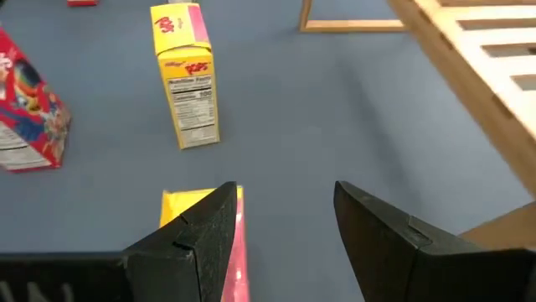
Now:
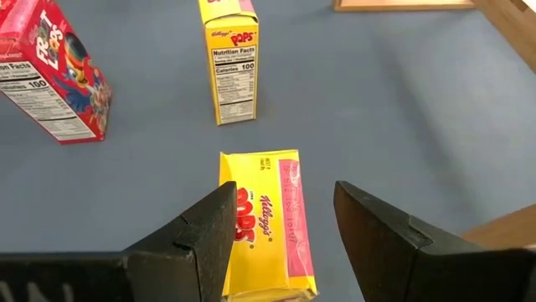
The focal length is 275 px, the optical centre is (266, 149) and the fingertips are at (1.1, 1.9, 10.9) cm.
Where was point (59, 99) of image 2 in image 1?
[6, 129]
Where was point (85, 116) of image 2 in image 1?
[37, 144]
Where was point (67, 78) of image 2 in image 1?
[16, 107]
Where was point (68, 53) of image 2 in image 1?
[18, 81]
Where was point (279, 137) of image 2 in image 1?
[244, 160]
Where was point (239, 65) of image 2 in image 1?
[197, 93]
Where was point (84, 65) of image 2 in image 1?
[37, 92]
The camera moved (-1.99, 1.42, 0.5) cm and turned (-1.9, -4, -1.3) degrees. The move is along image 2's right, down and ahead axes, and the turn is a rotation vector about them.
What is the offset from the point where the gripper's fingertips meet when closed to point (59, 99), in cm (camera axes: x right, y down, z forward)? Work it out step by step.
Same point in image 1: (6, 129)
Lens distortion: small
Without the rotation = (6, 129) rotated by (1.9, 4, 1.3) degrees = (40, 116)
Shift in x = 40 - 59 = -19 px
Pixels from centre = 40 - 266 = -226 px
Depth = (focal length * move right - pixels from centre * move ahead) / shift = (275 * (-1.99) - (-226) * 0.5) / (-19) = (-547.25 - (-113)) / (-19) = -434.25 / (-19) = 22.9 cm
Right of the camera ~ -17.6 cm
Down from the camera ~ -4.2 cm
Offset = (right, down, depth) - fingertips = (-17.6, -4.2, 22.9) - (1.1, 1.9, 10.9) = (-18.7, -6.1, 12.0) cm
Would closing now pinch that exact spot? no
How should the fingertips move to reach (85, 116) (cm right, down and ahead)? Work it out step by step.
Same point in image 1: (37, 144)
Lens distortion: small, but the parallax is too slight for a reliable depth
Estimated depth ~ 25.8 cm
Right of the camera ~ -17.3 cm
Down from the camera ~ -3.2 cm
Offset = (right, down, depth) - fingertips = (-17.3, -3.2, 25.8) - (1.1, 1.9, 10.9) = (-18.4, -5.1, 14.9) cm
Would closing now pinch that exact spot? no
